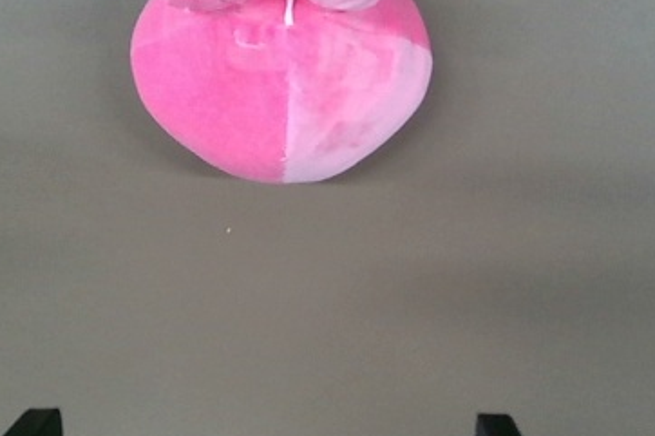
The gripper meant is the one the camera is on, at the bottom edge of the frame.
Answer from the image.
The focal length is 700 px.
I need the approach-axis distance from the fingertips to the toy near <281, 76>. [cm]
22.1
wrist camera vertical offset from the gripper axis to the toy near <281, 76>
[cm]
up: 8.8
